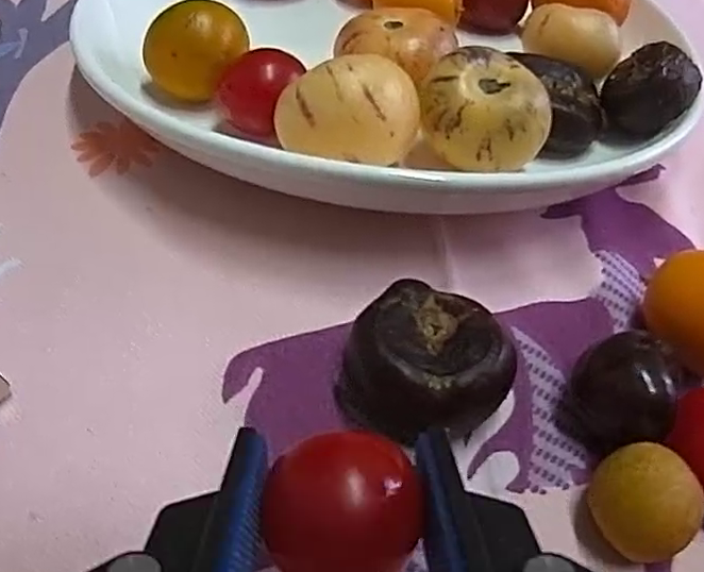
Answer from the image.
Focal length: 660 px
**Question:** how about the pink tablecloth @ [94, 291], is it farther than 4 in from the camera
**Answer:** yes

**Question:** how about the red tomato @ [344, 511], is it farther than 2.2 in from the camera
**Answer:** yes

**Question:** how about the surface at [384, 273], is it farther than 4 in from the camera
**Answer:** yes

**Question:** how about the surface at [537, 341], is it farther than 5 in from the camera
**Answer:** yes

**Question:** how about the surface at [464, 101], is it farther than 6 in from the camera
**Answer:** yes

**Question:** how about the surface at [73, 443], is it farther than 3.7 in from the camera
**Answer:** yes

